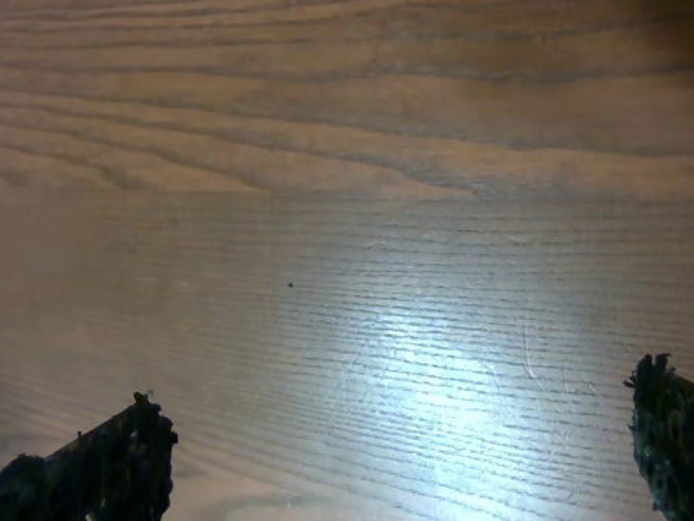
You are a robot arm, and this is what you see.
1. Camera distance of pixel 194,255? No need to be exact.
About 27cm.
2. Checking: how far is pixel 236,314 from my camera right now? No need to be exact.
About 27cm.
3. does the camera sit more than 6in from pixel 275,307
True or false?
True.
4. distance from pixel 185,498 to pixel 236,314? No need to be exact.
About 15cm.
